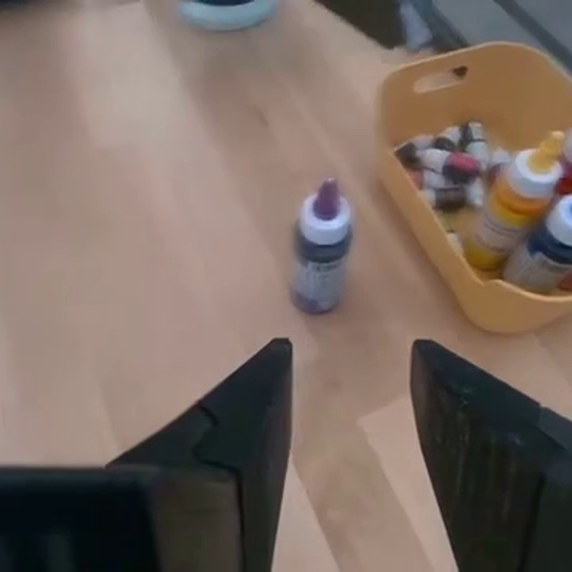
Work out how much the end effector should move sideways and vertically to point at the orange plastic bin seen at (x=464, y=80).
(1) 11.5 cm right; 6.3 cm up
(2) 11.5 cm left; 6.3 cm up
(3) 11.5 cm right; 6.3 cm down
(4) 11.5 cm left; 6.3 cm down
1
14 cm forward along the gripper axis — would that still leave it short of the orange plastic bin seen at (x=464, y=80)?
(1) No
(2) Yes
2
